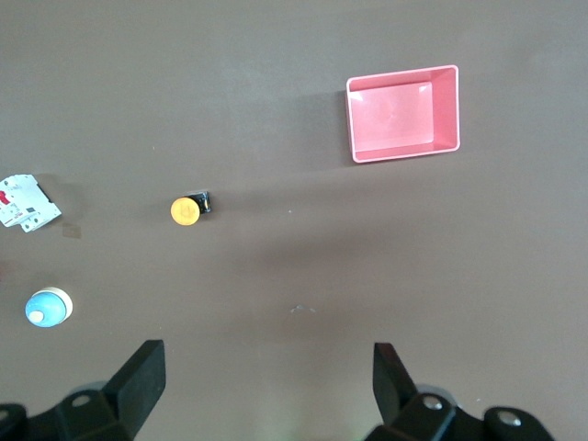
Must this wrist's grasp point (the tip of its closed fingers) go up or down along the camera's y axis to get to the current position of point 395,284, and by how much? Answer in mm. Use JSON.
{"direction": "down", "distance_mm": 46}

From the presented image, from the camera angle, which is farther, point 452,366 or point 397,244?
point 452,366

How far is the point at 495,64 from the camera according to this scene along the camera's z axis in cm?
51.6

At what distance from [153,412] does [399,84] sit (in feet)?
2.33

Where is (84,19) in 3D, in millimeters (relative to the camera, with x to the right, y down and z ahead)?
(-299, -286, 497)

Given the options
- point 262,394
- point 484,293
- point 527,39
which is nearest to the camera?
point 527,39

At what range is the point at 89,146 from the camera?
540 mm

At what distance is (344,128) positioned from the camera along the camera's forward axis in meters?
0.54

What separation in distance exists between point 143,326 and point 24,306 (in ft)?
0.67

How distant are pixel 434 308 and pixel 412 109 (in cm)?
33.3

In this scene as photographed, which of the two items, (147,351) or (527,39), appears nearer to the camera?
(147,351)

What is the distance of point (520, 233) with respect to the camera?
579 mm

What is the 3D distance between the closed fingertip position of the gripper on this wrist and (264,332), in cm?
47.6

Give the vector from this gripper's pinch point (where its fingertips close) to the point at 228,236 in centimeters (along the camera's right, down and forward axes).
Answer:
(-9.9, -3.6, 41.3)

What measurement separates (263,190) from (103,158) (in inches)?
9.88

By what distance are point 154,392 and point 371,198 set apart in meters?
0.47

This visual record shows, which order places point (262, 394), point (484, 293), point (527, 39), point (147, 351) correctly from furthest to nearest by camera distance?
point (262, 394), point (484, 293), point (527, 39), point (147, 351)

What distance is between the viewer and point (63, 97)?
1.714ft

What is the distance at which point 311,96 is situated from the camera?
1.723 feet

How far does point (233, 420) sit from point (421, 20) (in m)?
0.74

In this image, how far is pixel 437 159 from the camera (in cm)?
54.9

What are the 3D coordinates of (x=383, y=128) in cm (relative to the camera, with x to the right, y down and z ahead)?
(13.2, -14.2, 53.7)

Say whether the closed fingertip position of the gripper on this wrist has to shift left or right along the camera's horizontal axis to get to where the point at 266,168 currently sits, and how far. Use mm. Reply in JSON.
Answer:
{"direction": "left", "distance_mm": 35}

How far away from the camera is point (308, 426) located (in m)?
0.67

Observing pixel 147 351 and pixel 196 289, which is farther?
pixel 196 289

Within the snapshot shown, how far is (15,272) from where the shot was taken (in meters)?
0.59

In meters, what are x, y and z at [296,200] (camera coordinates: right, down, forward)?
(0.000, -0.033, 0.563)
